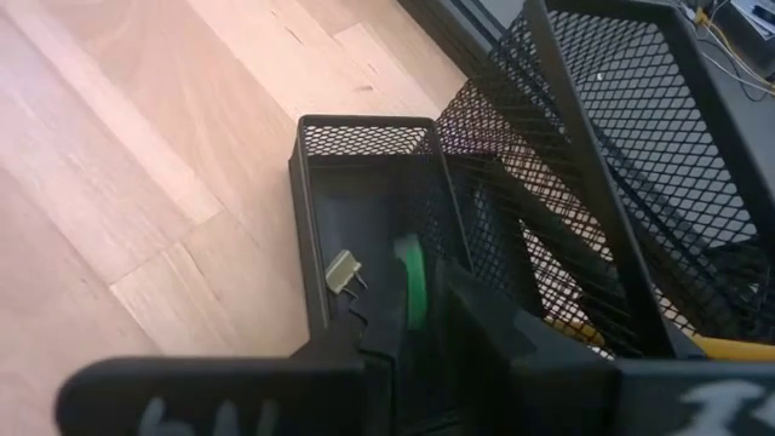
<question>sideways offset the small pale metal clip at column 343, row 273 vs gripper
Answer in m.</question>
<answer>0.027 m left</answer>
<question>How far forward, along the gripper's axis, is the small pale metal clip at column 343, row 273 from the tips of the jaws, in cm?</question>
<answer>3.9 cm</answer>
